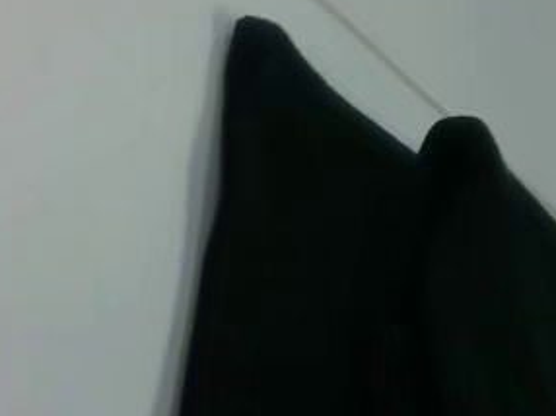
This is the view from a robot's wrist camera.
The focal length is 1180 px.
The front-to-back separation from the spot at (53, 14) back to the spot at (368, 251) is 40 millimeters.
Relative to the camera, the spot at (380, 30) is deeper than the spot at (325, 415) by 104 millimeters.
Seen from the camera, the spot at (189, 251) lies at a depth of 244 millimeters.
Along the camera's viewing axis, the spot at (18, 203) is 213 millimeters out.
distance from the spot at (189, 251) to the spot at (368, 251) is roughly 57 millimeters
